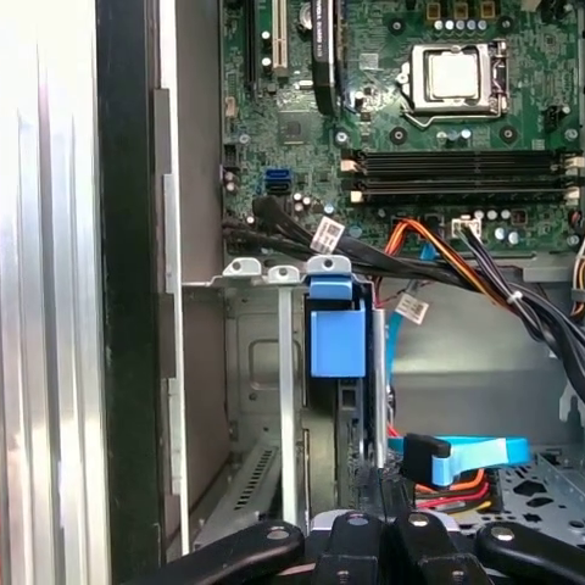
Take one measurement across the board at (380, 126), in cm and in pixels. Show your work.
Real size ≈ 24.3 cm
Edges: (224, 126), (579, 126)
Apparent size = 579 - 224 = 355 px
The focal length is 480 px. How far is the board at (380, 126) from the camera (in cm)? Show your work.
Distance = focal length × real size / apparent size = 480 × 24.3 / 355 = 32.9 cm
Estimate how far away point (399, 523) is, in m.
0.11
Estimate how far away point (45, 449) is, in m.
0.35
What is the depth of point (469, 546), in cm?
11.0
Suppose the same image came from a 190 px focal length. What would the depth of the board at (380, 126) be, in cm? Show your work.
Distance = focal length × real size / apparent size = 190 × 24.3 / 355 = 13.0 cm
